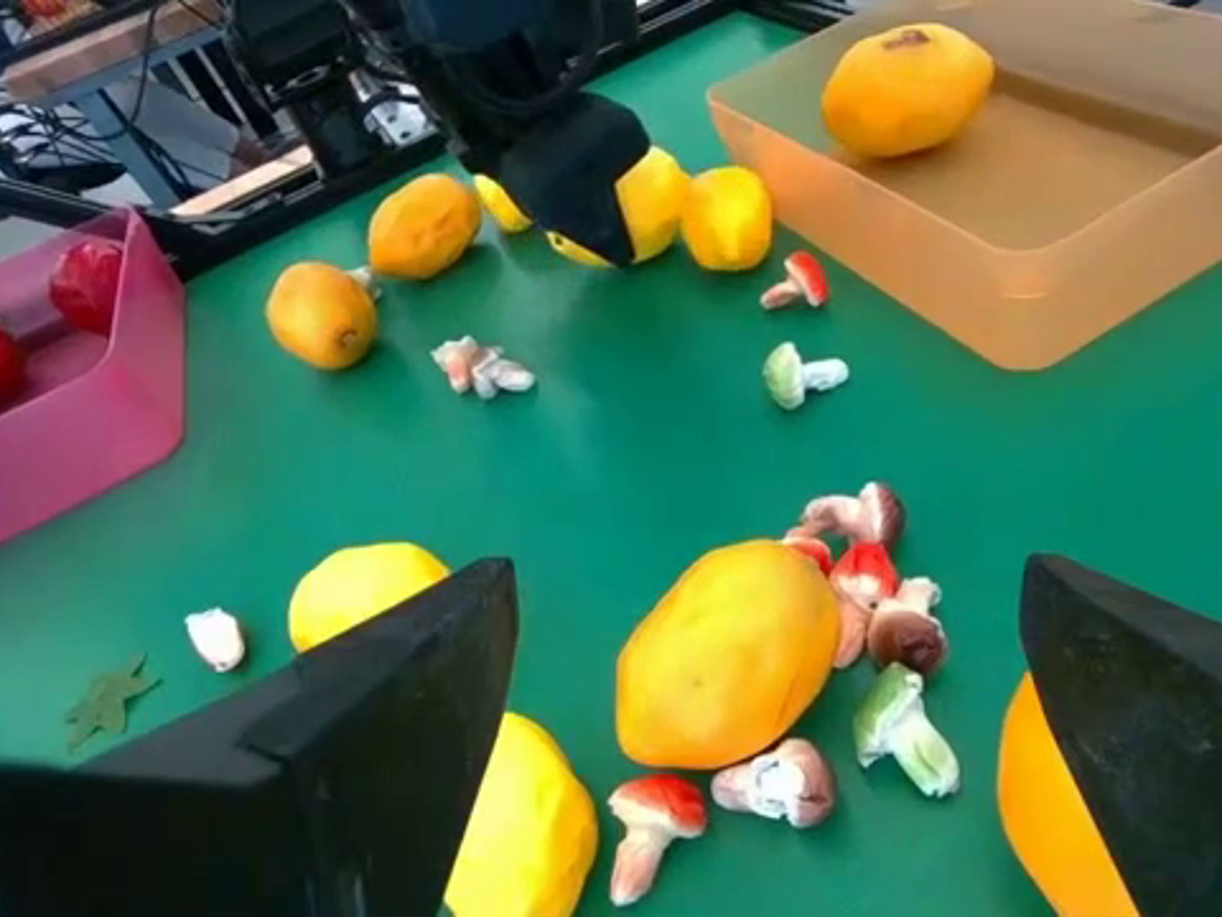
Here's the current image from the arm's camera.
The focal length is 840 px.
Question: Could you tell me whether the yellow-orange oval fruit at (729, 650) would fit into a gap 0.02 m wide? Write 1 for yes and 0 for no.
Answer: 0

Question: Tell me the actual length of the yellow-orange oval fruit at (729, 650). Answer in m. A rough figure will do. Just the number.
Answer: 0.08

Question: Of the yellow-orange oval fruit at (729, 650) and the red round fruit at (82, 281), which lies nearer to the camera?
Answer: yellow-orange oval fruit

